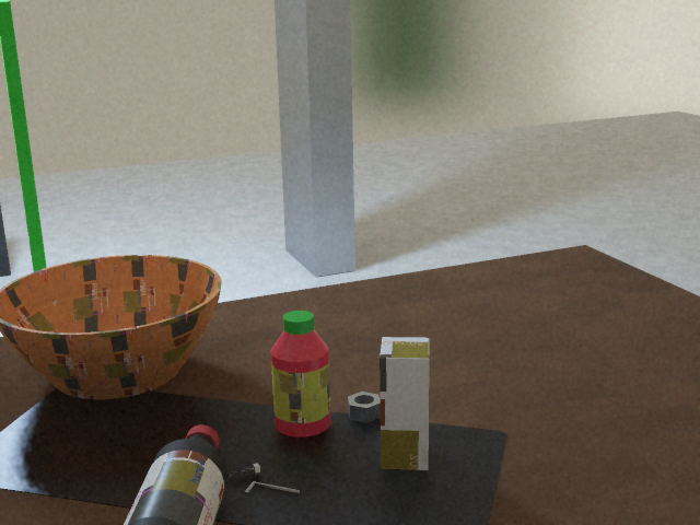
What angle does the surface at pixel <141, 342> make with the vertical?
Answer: 21°
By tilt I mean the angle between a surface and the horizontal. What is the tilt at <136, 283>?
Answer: 64°
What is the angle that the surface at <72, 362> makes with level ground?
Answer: 63°
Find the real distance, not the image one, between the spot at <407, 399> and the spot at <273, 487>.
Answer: 14 cm
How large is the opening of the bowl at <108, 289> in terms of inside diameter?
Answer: 24 cm
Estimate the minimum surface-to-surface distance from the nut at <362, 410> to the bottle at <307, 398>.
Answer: 2 cm
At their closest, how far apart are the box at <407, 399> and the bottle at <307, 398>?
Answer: 6 cm
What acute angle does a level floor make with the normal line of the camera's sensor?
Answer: 19°
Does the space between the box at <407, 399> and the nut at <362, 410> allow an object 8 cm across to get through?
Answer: No
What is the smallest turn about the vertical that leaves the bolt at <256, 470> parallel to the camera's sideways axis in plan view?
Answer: 22°
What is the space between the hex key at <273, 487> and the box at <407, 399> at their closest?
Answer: 8 cm
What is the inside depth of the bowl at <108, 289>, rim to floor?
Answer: 10 cm
